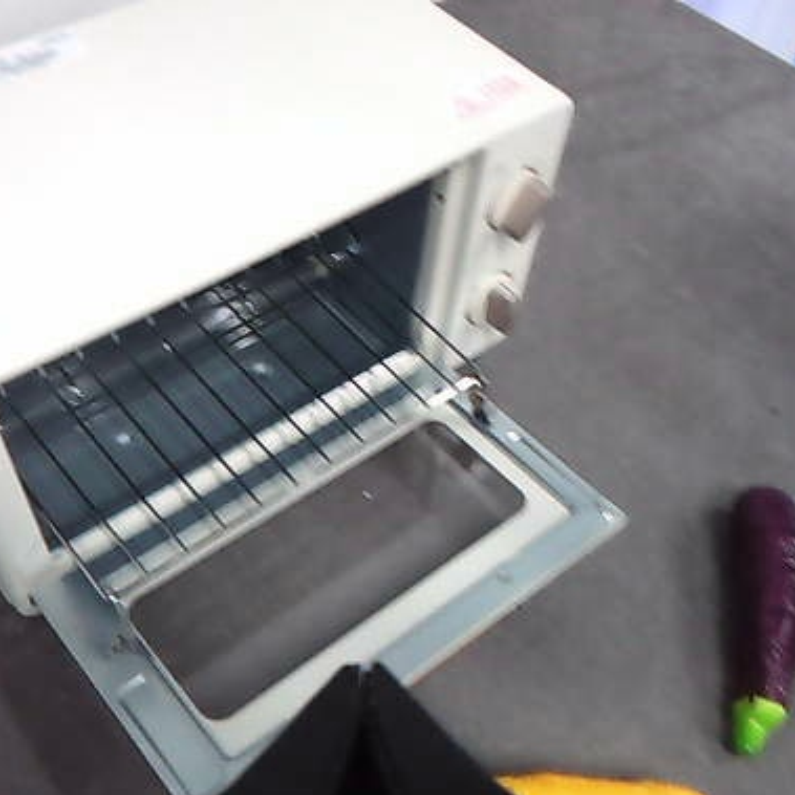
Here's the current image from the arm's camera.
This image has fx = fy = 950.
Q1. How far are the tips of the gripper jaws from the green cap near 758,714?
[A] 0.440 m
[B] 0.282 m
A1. A

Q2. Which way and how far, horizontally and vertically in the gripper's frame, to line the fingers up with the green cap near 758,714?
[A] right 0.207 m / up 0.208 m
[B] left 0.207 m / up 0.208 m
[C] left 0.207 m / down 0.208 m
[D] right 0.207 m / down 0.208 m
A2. D

